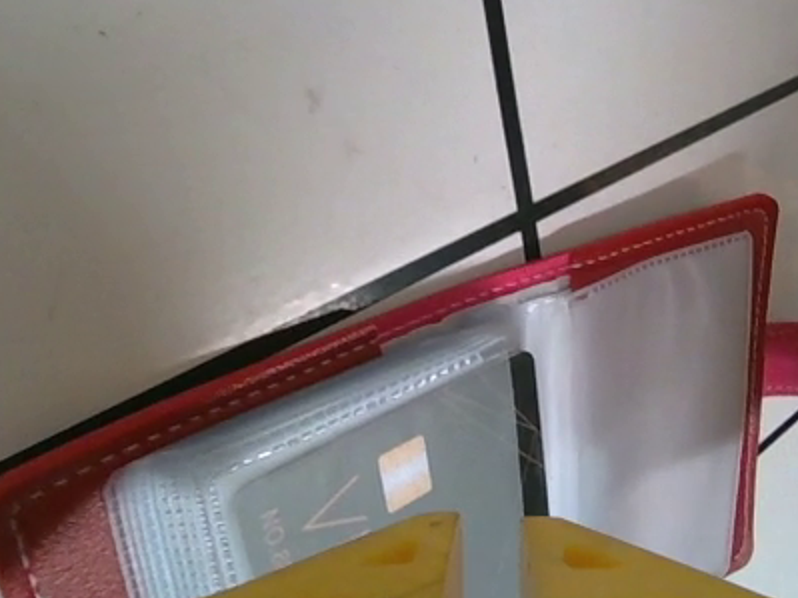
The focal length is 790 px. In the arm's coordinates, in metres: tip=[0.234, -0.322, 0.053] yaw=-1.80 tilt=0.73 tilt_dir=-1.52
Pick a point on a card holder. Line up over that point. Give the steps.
Card holder: at (57, 571)
Where the gripper would land: (352, 452)
Offset right in the picture ~ -0.039 m
Offset up in the picture ~ -0.006 m
Picture right, in the arm's axes = (cos(yaw), sin(yaw)) = (cos(-1.80), sin(-1.80)) = (-0.227, -0.974)
Picture up, in the arm's axes = (-sin(yaw), cos(yaw)) = (0.974, -0.227)
Move = offset right * picture right + offset up * picture up = -0.039 * (-0.227, -0.974) + (-0.006) * (0.974, -0.227) = (0.003, 0.039) m
Goal = tip + move = (0.234, -0.322) + (0.003, 0.039) = (0.237, -0.283) m
Length of the move = sqrt(0.003**2 + 0.039**2) = 0.039 m
Already lined up (within 0.02 m)? 0.039 >= 0.02, so no
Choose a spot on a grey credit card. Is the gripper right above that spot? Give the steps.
Grey credit card: at (455, 443)
Where the gripper would land: (352, 452)
Offset right in the picture ~ 0.020 m
Offset up in the picture ~ -0.005 m
Picture right, in the arm's axes = (cos(yaw), sin(yaw)) = (cos(-1.80), sin(-1.80)) = (-0.227, -0.974)
Picture up, in the arm's axes = (-sin(yaw), cos(yaw)) = (0.974, -0.227)
Move = offset right * picture right + offset up * picture up = 0.020 * (-0.227, -0.974) + (-0.005) * (0.974, -0.227) = (-0.009, -0.018) m
Goal = tip + move = (0.234, -0.322) + (-0.009, -0.018) = (0.225, -0.340) m
Length of the move = sqrt((-0.009)**2 + (-0.018)**2) = 0.02012 m
Lined up (within 0.02 m)? 0.02012 >= 0.02, so no
